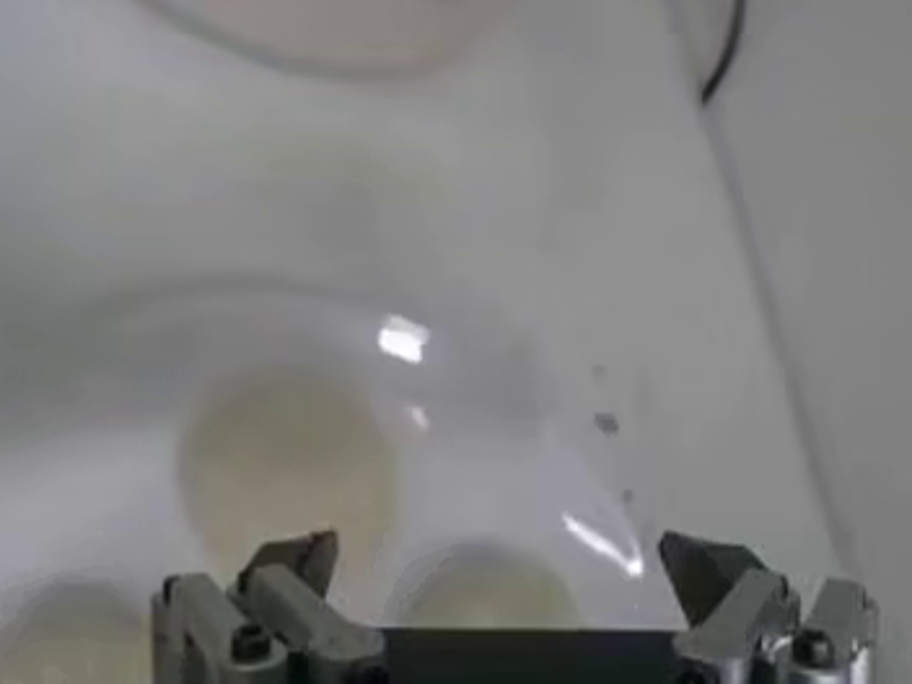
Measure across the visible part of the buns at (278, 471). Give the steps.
True size ≈ 8.5 cm
Edges: (179, 468), (396, 476)
Size in pixels = √((396 - 179)² + (476 - 468)²) = 217 px
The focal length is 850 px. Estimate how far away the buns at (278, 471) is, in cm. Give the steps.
Depth = focal length · true size / size in pixels = 850 · 8.5 / 217 = 33.3 cm
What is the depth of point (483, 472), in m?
0.37
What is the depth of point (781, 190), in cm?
52.5
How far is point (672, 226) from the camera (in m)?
0.48
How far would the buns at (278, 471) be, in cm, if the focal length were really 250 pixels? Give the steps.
Depth = focal length · true size / size in pixels = 250 · 8.5 / 217 = 9.8 cm
